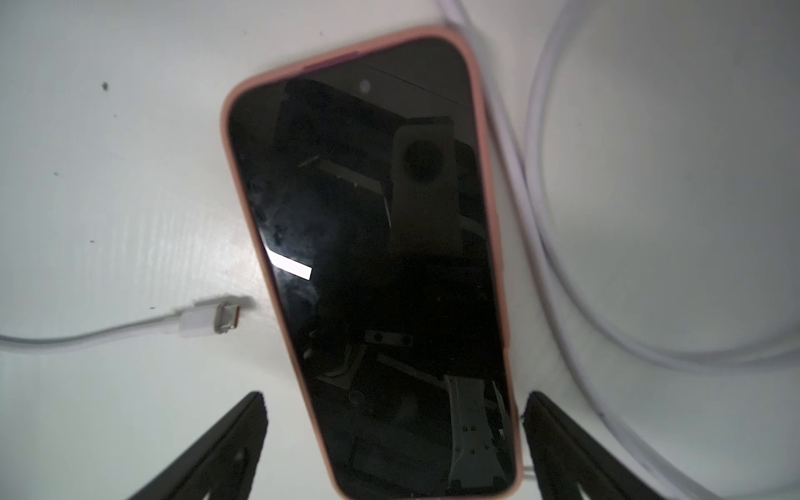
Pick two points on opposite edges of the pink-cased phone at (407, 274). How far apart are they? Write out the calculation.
Actual span ≈ 7.5 cm
Edge pixels: (272, 302), (501, 255)
Span in the image = √((501 - 272)² + (302 - 255)²) = 234 px
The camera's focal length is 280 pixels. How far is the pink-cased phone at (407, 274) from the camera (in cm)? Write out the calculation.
Distance = focal length × actual span / span in the image = 280 × 7.5 / 234 = 9.0 cm
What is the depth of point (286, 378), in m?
0.114
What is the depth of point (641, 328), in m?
0.096
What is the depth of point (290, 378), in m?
0.114
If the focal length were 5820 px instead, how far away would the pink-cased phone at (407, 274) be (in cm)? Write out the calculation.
Distance = focal length × actual span / span in the image = 5820 × 7.5 / 234 = 186.5 cm
